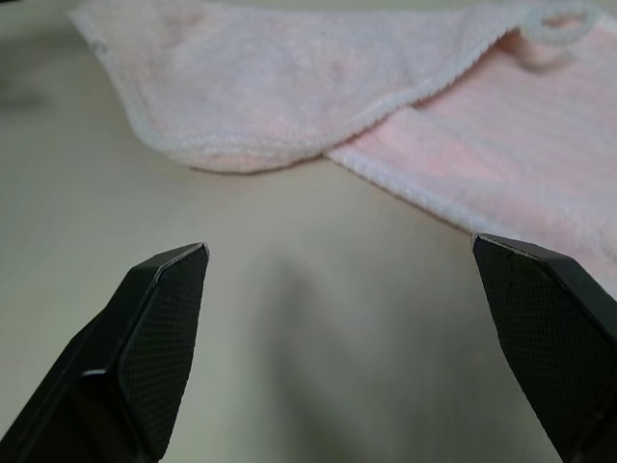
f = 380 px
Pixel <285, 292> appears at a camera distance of 14.6 cm.
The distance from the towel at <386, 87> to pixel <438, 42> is 6.3 cm.
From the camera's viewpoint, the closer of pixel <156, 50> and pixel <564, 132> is pixel <564, 132>.
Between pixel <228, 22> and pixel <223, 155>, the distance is 17.1 cm.
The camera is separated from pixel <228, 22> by 29.9 cm.
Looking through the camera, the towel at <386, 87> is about 22.8 cm away.
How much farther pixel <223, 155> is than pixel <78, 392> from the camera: 13.5 cm.
